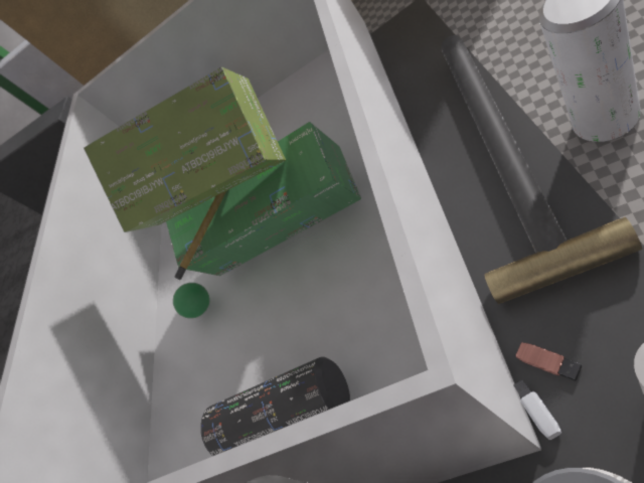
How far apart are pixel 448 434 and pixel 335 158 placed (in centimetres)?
31.7

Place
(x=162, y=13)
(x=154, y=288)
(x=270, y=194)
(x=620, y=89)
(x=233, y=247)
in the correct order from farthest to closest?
1. (x=162, y=13)
2. (x=154, y=288)
3. (x=233, y=247)
4. (x=270, y=194)
5. (x=620, y=89)

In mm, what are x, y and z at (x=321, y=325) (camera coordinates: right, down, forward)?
(-1, 84, 514)

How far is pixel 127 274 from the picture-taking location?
65.8 centimetres

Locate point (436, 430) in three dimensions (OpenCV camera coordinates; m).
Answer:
(0.064, 0.106, 0.289)

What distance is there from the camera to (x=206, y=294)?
0.606m

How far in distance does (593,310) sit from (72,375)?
48.4cm

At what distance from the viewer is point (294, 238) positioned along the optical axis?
23.44 inches

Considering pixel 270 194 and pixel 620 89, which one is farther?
pixel 270 194

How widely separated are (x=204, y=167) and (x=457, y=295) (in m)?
0.256

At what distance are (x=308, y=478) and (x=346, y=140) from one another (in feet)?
1.346

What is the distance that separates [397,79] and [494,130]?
0.191 meters

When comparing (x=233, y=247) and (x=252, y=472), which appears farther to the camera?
(x=233, y=247)

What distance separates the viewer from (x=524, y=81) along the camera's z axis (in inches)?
20.67

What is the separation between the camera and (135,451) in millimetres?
546

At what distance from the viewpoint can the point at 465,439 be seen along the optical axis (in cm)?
31.1

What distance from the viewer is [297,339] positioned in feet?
1.712

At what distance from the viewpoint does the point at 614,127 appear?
425mm

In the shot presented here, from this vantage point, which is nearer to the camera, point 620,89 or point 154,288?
point 620,89

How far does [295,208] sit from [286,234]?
0.062m

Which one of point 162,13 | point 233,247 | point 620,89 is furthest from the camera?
point 162,13

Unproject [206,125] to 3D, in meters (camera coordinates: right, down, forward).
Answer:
(-0.104, -0.105, 0.466)

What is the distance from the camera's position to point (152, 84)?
29.35 inches
